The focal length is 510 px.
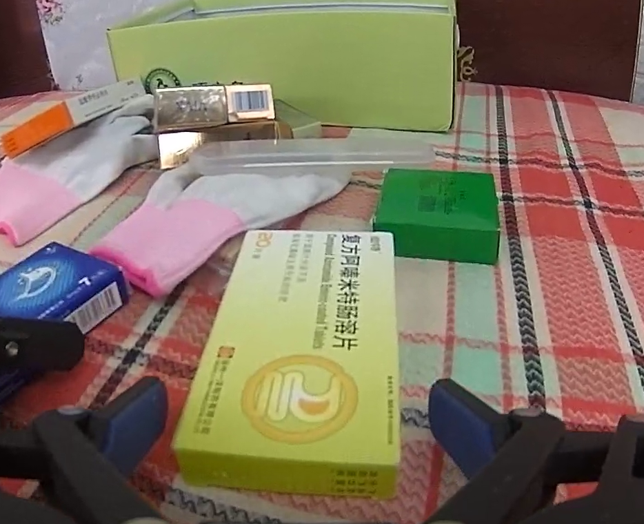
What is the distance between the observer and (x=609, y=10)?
0.399 metres

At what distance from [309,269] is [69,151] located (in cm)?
21.6

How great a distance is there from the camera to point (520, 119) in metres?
0.377

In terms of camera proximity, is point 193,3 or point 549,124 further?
point 193,3

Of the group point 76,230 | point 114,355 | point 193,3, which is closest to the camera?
point 114,355

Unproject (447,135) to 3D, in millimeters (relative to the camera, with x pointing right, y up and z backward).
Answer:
(92, 92, -360)

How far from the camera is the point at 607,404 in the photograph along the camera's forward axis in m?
0.164

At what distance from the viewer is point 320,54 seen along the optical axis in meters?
0.343

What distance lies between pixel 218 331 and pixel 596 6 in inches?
18.29

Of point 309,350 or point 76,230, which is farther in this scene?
point 76,230

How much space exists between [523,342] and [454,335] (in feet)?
0.096

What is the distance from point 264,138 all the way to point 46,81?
0.476 meters

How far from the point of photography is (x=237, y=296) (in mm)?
193

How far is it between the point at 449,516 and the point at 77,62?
662mm

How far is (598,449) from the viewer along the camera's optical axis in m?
0.080

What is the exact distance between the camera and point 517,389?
0.174 m

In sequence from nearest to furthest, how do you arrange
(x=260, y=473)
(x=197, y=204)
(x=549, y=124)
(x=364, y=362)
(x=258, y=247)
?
(x=260, y=473) → (x=364, y=362) → (x=258, y=247) → (x=197, y=204) → (x=549, y=124)

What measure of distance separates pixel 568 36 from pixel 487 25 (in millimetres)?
83

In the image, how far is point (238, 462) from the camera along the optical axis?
0.451ft

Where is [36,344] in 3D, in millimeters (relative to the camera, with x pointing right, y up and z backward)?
(-92, -27, -146)

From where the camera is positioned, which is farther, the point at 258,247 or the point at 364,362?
the point at 258,247

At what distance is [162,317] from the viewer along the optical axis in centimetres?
21.3

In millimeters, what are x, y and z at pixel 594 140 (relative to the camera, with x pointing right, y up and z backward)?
(207, 91, -343)
